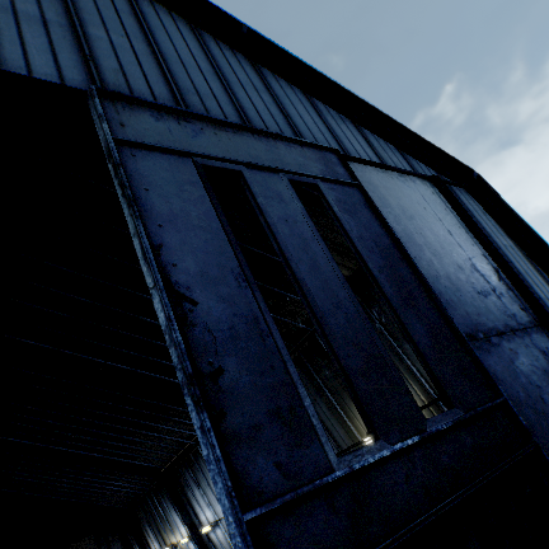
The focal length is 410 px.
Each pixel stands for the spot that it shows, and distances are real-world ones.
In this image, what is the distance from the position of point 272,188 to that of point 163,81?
106 inches

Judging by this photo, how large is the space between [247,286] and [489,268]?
6.73 m

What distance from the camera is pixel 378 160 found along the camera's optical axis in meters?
9.74

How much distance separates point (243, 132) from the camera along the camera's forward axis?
22.7ft

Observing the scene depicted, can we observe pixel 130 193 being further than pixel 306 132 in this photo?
No

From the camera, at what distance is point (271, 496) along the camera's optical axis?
10.5 ft

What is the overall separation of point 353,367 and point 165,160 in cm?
352

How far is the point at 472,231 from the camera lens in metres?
9.84

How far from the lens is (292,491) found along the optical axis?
10.9 feet

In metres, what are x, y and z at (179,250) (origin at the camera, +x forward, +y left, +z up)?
(4.49, 1.03, 0.25)

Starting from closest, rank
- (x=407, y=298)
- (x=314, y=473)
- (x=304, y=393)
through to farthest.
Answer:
(x=314, y=473), (x=304, y=393), (x=407, y=298)

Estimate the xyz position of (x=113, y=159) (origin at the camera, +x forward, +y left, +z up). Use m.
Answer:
(4.87, 1.87, 1.32)

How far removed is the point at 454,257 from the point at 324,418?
11.9 metres

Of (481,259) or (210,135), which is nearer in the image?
(210,135)

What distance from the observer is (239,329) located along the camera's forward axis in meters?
4.19

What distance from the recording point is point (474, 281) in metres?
8.22

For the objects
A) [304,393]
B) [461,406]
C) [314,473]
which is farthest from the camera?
[461,406]

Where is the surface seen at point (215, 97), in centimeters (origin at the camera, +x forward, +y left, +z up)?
(760, 106, 315)

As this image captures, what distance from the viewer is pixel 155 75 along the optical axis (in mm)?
7008

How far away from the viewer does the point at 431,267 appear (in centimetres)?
764

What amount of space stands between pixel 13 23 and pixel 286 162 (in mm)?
4241

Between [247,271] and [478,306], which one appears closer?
[247,271]

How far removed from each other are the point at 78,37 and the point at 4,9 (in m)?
0.93
